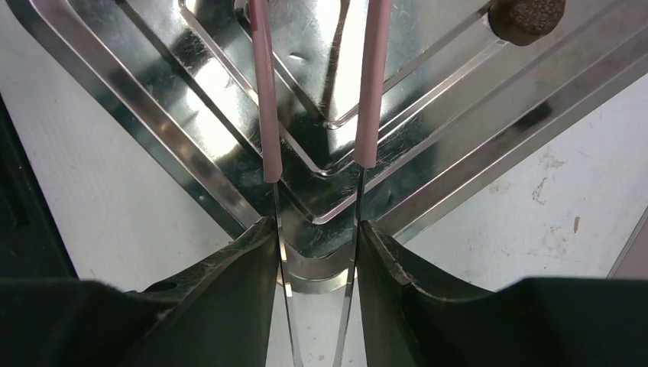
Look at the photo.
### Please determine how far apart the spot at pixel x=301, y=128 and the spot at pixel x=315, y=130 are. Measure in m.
0.009 m

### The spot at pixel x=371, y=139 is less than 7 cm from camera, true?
No

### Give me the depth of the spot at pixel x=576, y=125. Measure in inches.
8.3 in

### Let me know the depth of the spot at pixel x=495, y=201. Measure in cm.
22.3 cm

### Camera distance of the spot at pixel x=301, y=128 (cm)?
19.9 cm

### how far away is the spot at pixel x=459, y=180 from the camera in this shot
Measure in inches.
8.2 in

